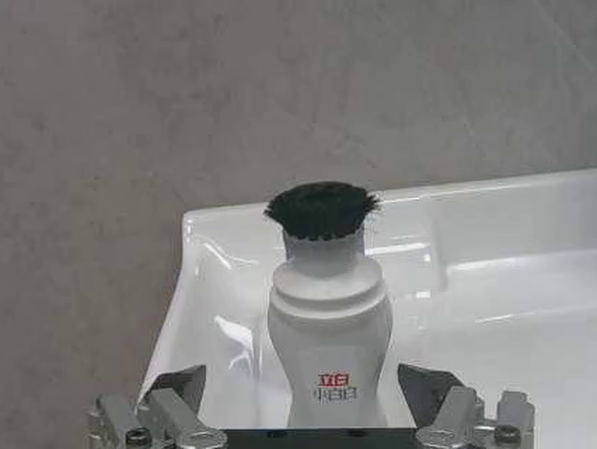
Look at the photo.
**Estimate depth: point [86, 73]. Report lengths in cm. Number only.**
45

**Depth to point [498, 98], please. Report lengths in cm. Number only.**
48

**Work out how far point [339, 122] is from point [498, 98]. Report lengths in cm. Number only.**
14

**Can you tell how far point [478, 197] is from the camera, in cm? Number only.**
48

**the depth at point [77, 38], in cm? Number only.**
44

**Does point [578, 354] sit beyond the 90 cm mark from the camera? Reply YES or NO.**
NO

